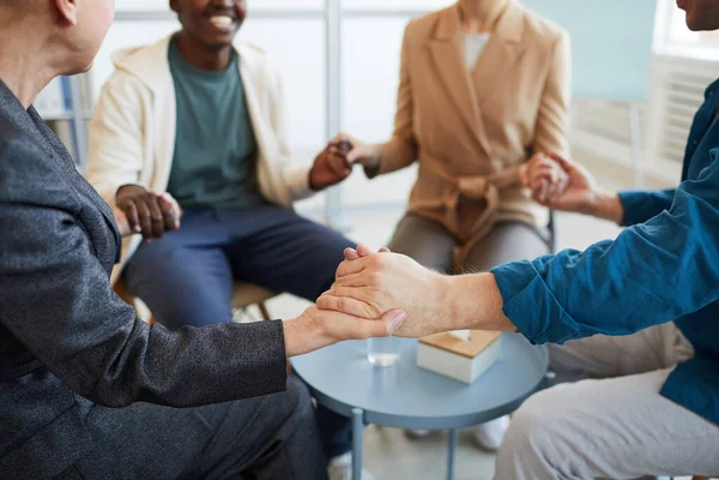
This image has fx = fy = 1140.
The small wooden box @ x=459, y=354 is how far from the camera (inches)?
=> Depth: 83.2 in.
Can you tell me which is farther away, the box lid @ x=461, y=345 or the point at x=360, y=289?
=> Farther: the box lid @ x=461, y=345
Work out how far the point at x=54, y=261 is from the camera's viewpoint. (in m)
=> It's about 1.589 m away.
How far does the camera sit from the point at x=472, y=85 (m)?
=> The camera is 2.624 m from the point at x=472, y=85.
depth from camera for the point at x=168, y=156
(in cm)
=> That's 258.4 cm.
